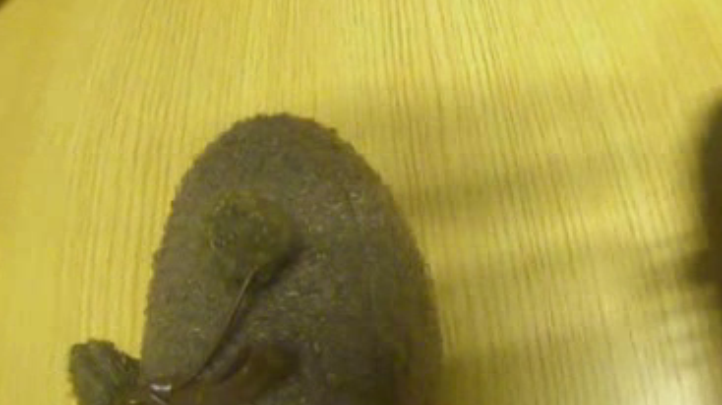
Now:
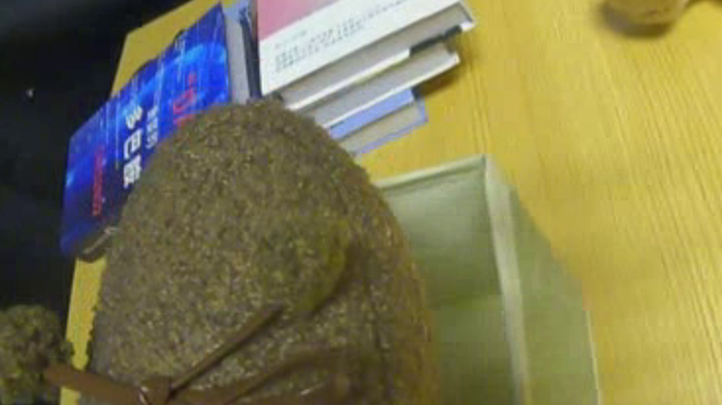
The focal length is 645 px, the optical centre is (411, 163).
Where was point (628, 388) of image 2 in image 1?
out of view
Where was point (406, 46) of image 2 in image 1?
out of view
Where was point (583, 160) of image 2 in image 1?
[48, 100]
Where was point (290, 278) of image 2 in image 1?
moved
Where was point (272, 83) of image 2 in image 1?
out of view
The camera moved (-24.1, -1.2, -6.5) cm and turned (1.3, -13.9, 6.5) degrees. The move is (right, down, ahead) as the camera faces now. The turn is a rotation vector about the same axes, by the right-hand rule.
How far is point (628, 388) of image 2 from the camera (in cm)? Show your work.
In image 1: out of view, so can't triangulate
Depth by eye ≈ 34.0 cm
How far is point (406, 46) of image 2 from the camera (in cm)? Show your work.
In image 1: out of view, so can't triangulate
Depth by eye ≈ 42.9 cm
